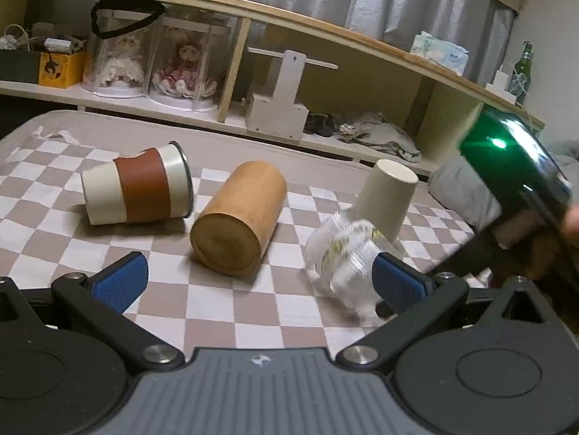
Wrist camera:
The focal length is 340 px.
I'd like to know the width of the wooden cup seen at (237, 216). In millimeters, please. 66 millimeters.
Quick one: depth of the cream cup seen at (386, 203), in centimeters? 36.5 centimeters.
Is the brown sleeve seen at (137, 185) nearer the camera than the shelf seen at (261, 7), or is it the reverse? The brown sleeve.
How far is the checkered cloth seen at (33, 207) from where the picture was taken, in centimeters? 29.9 centimeters.
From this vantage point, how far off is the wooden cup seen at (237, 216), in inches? 11.1 inches.
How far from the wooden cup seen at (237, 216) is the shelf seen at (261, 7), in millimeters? 530 millimeters.
